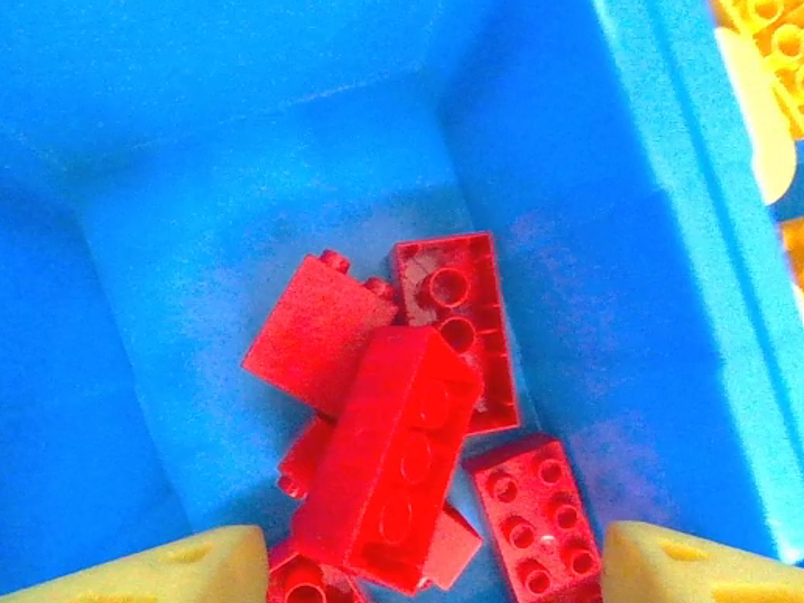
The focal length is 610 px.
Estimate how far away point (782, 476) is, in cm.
11.7
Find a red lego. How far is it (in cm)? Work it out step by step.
Pixel: (525, 483)
Endpoints: (499, 555), (588, 522)
Size in pixels = √((588 − 499)² + (555 − 522)²) = 95 px
Real size ≈ 3.2 cm
Depth = focal length × real size ÷ size in pixels = 610 × 3.2 ÷ 95 = 20.5 cm
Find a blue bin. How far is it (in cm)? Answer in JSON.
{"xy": [151, 128], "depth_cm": 19.1}
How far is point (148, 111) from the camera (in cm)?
17.9
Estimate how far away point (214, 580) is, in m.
0.073
